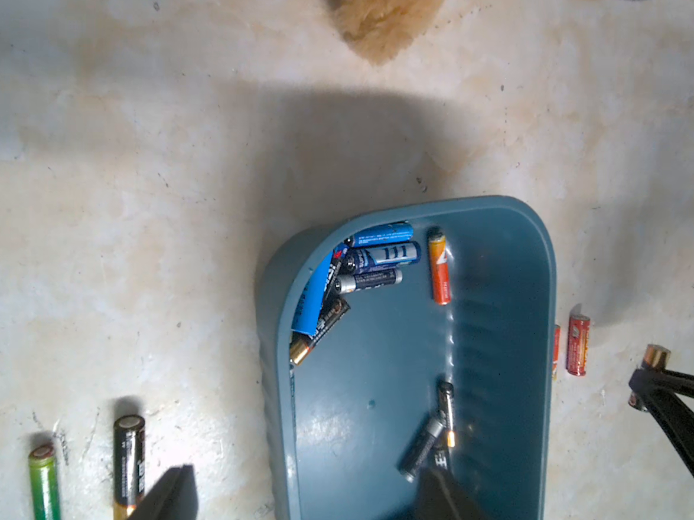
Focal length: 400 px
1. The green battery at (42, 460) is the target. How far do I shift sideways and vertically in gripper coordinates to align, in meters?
Left by 0.119m, then down by 0.062m.
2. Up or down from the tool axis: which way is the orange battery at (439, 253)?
Down.
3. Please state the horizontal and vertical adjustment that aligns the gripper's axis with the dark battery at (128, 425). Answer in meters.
Left by 0.087m, then down by 0.059m.
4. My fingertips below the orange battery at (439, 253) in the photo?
Yes.
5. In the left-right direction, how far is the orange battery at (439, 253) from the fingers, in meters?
Right by 0.078m.
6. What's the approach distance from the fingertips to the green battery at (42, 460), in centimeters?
Approximately 5.5cm.
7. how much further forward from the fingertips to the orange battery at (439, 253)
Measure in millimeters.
Approximately 163mm.
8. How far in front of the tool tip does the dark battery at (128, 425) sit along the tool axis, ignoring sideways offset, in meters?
Approximately 0.070m.
